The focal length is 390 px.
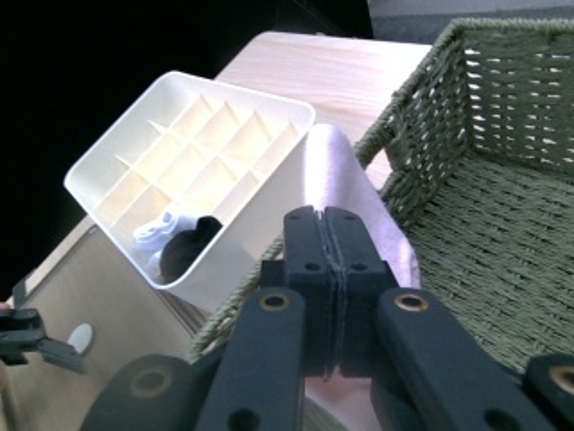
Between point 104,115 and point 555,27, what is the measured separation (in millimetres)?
1261

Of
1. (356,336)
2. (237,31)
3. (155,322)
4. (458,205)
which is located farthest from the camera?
(237,31)

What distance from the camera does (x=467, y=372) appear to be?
0.054m

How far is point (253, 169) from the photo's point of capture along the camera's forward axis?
366 mm

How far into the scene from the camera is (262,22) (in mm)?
1494

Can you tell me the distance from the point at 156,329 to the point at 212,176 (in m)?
0.161

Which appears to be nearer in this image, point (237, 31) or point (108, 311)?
point (108, 311)

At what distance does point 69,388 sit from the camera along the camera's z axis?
0.381m

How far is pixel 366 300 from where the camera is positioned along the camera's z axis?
78 mm

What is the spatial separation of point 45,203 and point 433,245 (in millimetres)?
1240

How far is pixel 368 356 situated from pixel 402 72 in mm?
402

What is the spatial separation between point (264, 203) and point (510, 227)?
18.1cm

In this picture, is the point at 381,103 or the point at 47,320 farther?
the point at 47,320

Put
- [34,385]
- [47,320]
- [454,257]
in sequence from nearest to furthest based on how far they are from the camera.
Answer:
[454,257], [34,385], [47,320]

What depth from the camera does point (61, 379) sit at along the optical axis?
1.288ft

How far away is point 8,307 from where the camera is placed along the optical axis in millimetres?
329

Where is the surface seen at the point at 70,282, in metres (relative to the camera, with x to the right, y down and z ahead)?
(-0.268, 0.083, 0.479)

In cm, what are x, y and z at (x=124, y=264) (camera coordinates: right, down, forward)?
(-18.8, 5.7, 44.9)

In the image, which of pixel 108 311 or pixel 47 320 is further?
pixel 47 320

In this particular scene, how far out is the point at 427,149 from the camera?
27.4 centimetres

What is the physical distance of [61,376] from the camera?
0.396 meters

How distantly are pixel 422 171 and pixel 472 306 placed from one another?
0.097 m

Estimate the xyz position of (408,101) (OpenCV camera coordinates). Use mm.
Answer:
(75, -70, 240)
